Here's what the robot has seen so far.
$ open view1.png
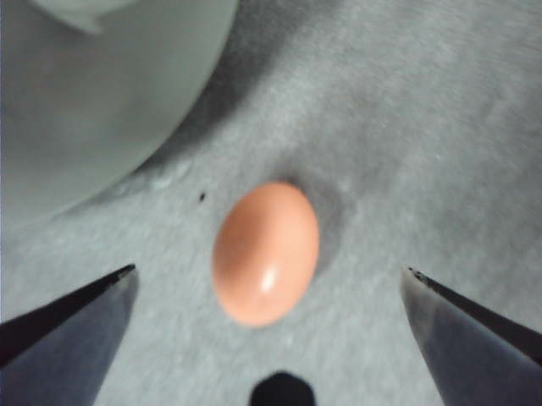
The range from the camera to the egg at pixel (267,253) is 0.146 m.
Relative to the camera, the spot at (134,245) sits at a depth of 0.189 m.
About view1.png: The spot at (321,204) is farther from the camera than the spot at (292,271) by 0.030 m.
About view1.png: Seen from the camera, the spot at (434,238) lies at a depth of 0.172 m.
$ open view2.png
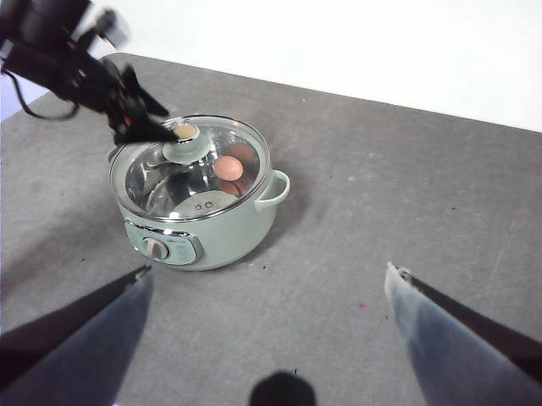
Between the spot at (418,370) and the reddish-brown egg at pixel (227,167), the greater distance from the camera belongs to the reddish-brown egg at pixel (227,167).
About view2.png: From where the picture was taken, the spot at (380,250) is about 0.610 m away.
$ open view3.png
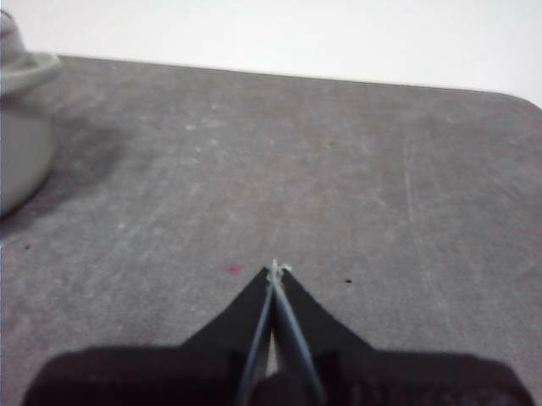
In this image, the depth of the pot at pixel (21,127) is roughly 0.291 m.
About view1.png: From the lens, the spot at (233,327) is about 0.182 m away.
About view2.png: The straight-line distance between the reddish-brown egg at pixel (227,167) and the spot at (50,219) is 0.334 m.
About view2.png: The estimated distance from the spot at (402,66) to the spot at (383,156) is 0.218 m.
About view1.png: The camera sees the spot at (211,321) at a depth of 0.184 m.
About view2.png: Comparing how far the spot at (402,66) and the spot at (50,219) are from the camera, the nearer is the spot at (50,219).
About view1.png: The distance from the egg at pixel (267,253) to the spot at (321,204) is 0.045 m.
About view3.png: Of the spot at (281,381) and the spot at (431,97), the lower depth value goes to the spot at (281,381).
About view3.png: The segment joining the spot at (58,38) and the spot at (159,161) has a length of 0.473 m.
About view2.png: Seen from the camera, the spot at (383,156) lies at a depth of 0.757 m.
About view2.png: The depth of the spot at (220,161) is 0.655 m.
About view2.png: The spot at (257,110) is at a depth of 0.885 m.
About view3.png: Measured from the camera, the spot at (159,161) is 0.413 m away.
